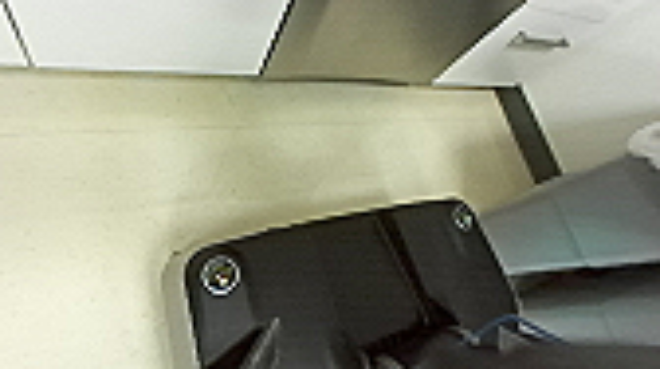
pixel x=21, y=135/pixel x=434, y=123 farther from lens	pixel x=434, y=123
pixel x=80, y=190/pixel x=520, y=68 farther from lens	pixel x=520, y=68
estimated depth of pixel x=426, y=292	68 centimetres
pixel x=520, y=68 ↔ pixel x=422, y=288 distance	109 centimetres
estimated depth of pixel x=434, y=217	78 centimetres
viewer distance to pixel x=422, y=288	68 centimetres
